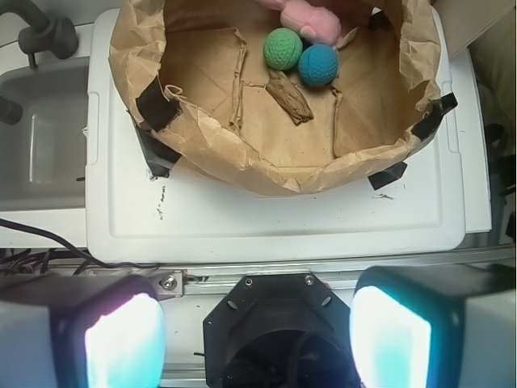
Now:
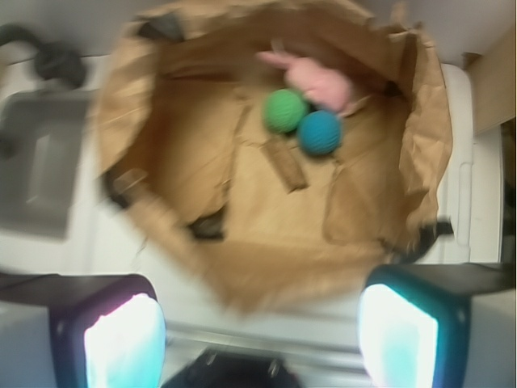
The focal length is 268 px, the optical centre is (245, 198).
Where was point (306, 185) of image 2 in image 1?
[312, 116]
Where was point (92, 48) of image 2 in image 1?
[83, 15]
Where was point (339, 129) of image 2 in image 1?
[337, 58]
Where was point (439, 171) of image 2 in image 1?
[434, 65]
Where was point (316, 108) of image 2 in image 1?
[312, 43]
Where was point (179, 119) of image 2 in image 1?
[182, 69]
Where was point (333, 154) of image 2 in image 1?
[332, 85]
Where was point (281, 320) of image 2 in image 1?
[307, 242]
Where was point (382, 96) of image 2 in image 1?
[367, 29]
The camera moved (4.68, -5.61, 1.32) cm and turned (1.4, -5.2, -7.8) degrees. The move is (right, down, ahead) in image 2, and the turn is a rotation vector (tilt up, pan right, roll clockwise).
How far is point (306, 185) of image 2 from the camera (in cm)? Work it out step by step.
In image 1: (312, 116)
Lens distortion: small
With the camera's turn undone = (312, 116) rotated by (-1.4, 5.2, 7.8) degrees = (348, 133)
Disparity in y = 133 - 185 = -52 px
Pixels from centre = 133 - 198 = -65 px
Depth = (focal length × move down - pixels from centre × move ahead) / disparity = (268 × (-5.61) - (-65) × 1.32) / (-52) = (-1503.48 - (-85.8)) / (-52) = -1417.68 / (-52) = 27.3 cm
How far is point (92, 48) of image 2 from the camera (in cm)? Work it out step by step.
In image 1: (83, 15)
Lens distortion: too large to triangulate
Depth by eye ≈ 29.8 cm
